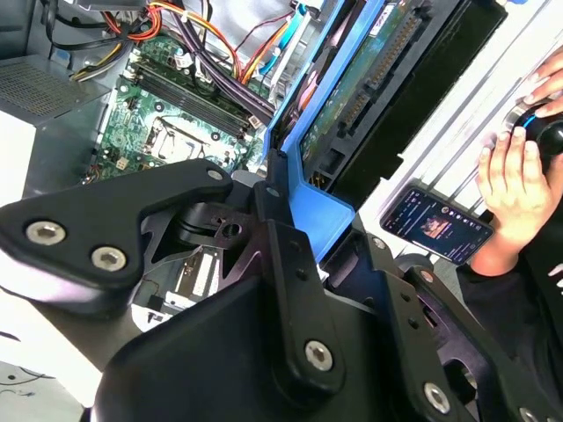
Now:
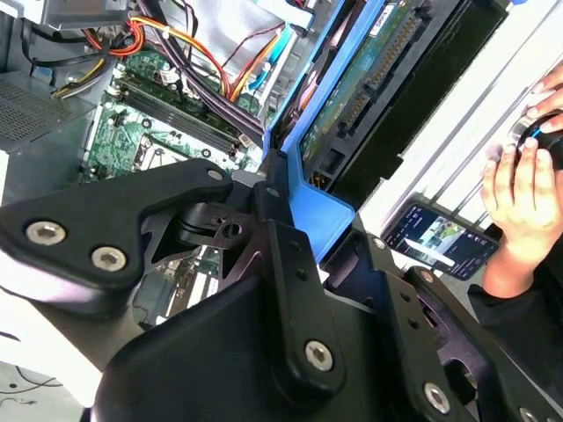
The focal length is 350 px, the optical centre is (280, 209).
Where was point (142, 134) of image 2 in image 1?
[154, 118]
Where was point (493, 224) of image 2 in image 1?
[487, 210]
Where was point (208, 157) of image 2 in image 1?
[217, 142]
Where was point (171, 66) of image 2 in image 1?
[185, 51]
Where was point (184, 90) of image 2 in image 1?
[196, 75]
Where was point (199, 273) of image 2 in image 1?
[205, 254]
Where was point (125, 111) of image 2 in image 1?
[139, 94]
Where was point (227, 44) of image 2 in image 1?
[237, 32]
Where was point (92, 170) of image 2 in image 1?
[106, 152]
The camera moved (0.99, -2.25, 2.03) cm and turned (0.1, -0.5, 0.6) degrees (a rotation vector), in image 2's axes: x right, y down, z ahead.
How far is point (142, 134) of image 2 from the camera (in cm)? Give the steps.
In image 1: (154, 118)
Lens distortion: small
With the camera's turn undone = (154, 118) rotated by (-0.1, 0.5, -0.6) degrees = (157, 120)
Shift in x = 157 − 142 = 15 px
Pixels from centre = 157 − 280 = -123 px
Depth = (focal length × move right − pixels from centre × move ahead) / shift = (350 × 0.99 − (-123) × 2.03) / 15 = (346.5 − (-249.69)) / 15 = 596.19 / 15 = 39.7 cm
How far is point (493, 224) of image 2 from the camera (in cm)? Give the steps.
In image 1: (487, 210)
Lens distortion: small
With the camera's turn undone = (487, 210) rotated by (-0.1, 0.5, -0.6) degrees = (491, 208)
Shift in y = 208 − 224 = -16 px
Pixels from centre = 208 − 209 = -1 px
Depth = (focal length × move down − pixels from centre × move ahead) / shift = (350 × (-2.25) − (-1) × 2.03) / (-16) = (-787.5 − (-2.03)) / (-16) = -785.47 / (-16) = 49.1 cm
